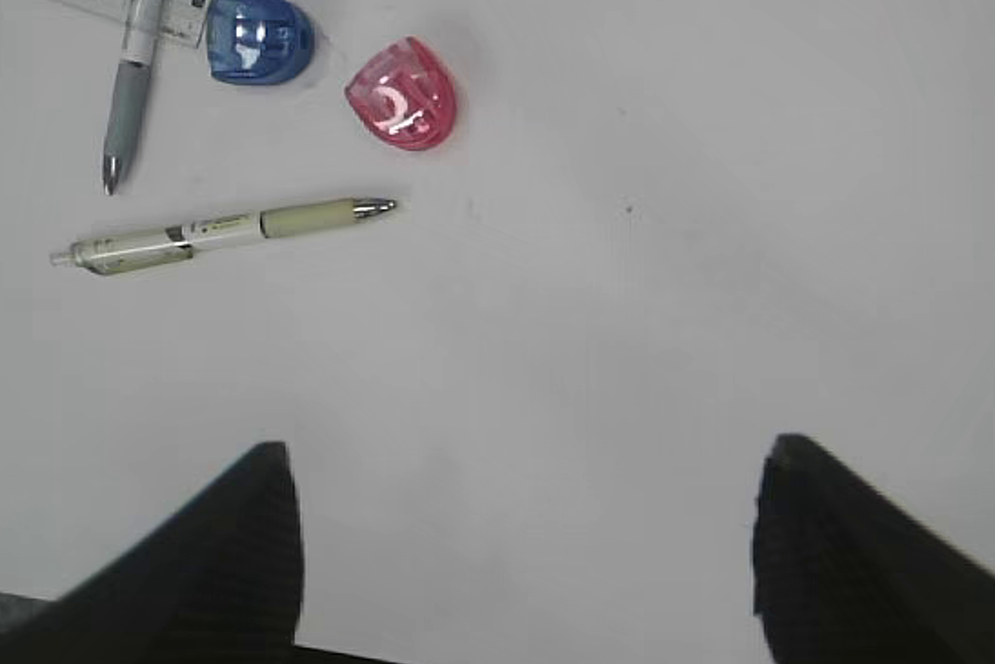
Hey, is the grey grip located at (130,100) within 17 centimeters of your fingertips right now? no
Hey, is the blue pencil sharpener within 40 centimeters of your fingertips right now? yes
